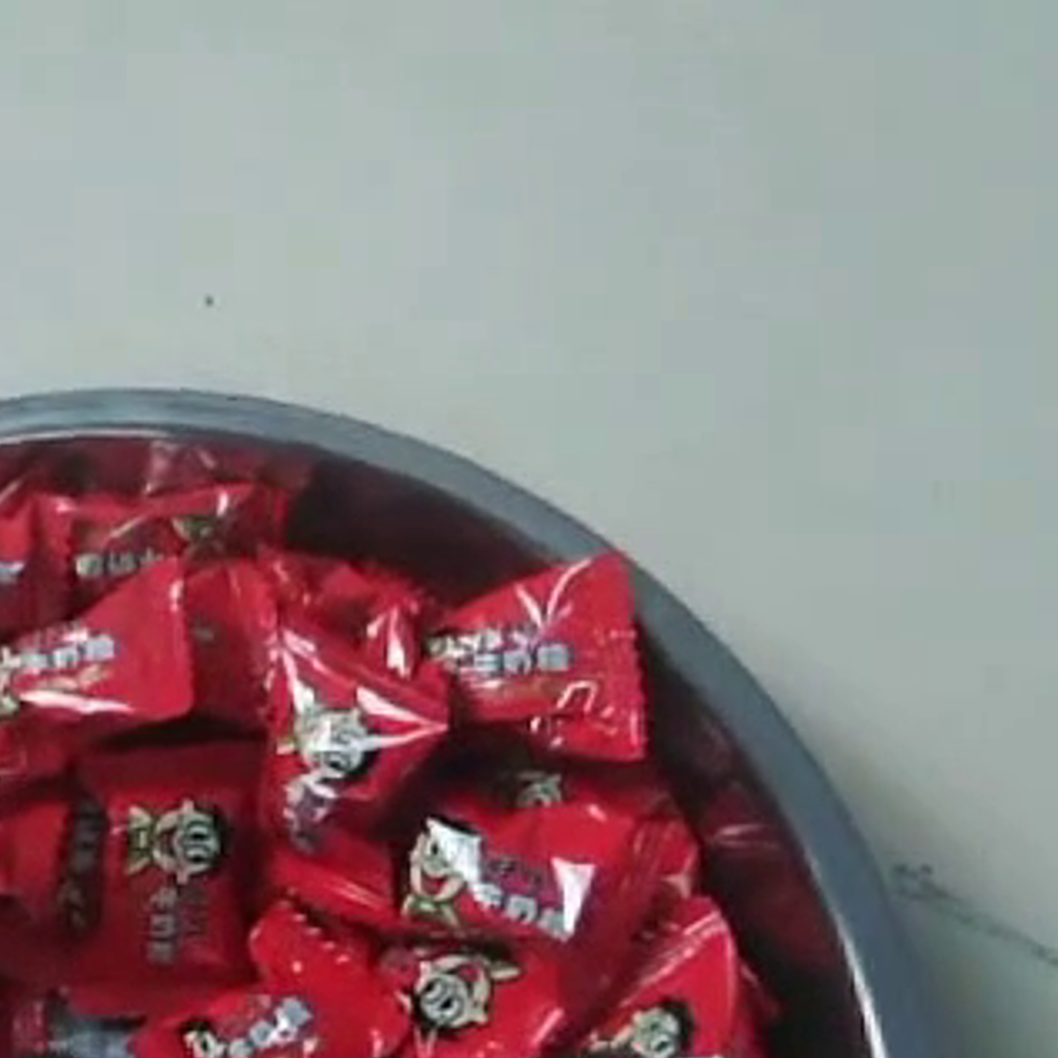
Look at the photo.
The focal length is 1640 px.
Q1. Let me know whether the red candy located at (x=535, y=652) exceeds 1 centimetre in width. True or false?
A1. True

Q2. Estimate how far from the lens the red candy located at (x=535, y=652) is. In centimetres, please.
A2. ~23.5 centimetres

